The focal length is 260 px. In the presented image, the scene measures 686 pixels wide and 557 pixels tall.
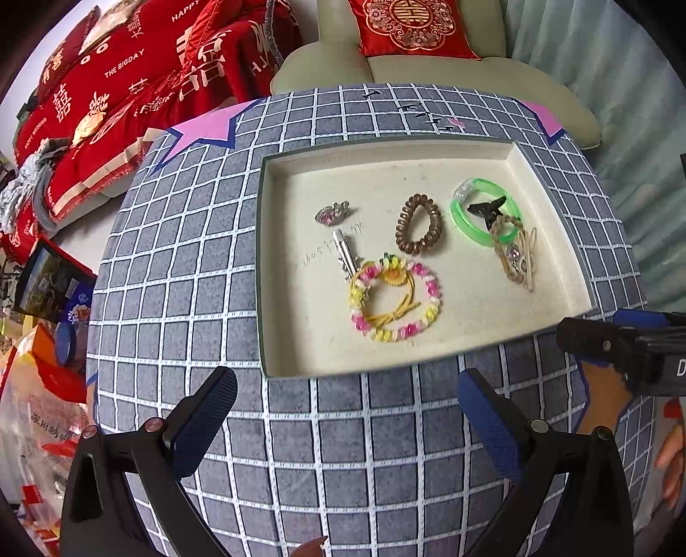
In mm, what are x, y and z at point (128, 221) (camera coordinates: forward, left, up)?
(271, 308, 101)

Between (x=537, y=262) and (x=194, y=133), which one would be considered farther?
(x=194, y=133)

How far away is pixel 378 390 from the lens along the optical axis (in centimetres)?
19.1

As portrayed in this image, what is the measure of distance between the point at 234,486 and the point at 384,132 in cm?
40.9

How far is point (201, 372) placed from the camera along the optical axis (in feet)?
0.668

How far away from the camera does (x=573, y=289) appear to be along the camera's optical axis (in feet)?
0.634

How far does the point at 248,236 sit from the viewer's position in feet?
0.796

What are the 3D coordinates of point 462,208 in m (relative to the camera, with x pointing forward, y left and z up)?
(0.235, -0.115, 0.084)

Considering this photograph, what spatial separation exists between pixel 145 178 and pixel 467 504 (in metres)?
0.568

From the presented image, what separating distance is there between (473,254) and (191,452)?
24.2cm

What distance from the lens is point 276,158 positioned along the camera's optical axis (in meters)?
0.239

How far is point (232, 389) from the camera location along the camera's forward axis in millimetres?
100

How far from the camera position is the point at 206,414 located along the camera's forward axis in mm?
77

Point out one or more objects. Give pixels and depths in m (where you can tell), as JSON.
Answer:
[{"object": "silver hair clip", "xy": [345, 253], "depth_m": 0.222}, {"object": "green bangle", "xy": [470, 227]}, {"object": "brown coil hair tie", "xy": [419, 223]}, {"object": "pink-and-yellow bead bracelet", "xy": [395, 295]}, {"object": "cloth", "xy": [180, 266], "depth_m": 0.240}, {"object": "pale seat", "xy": [427, 73], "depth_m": 0.521}]

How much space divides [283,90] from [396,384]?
613mm

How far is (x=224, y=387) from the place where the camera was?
93mm

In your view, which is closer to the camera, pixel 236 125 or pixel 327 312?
pixel 327 312

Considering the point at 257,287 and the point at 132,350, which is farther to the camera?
the point at 132,350
